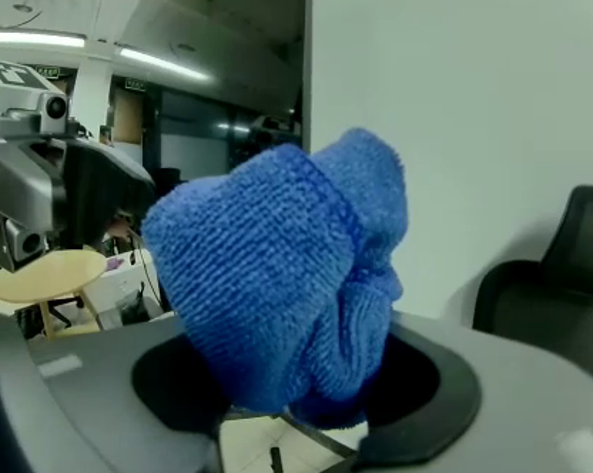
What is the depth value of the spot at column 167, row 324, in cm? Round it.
7cm
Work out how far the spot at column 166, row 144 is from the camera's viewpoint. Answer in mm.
3076mm
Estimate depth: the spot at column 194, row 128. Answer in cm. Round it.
337cm
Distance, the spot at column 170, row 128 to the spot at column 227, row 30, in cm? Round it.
203cm
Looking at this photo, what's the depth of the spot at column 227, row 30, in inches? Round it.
63in
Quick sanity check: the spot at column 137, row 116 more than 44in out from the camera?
yes
